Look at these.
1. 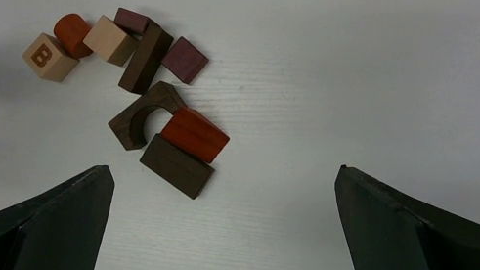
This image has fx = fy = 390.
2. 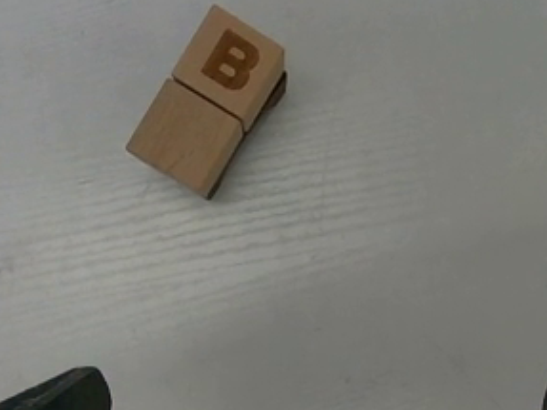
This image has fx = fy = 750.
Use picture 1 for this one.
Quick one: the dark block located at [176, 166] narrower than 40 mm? Yes
